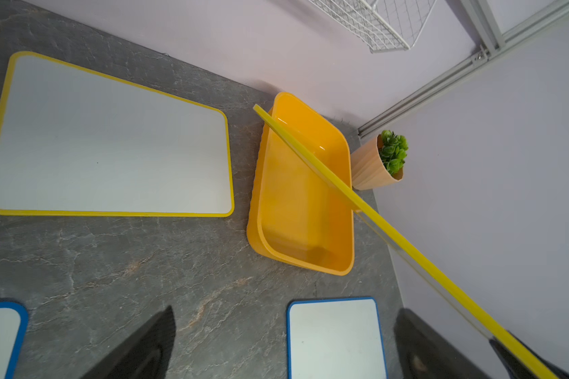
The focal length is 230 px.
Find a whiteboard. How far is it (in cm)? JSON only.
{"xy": [102, 145], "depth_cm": 32.6}
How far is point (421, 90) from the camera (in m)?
0.711
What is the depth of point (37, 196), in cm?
27.1
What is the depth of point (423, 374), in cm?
8.0
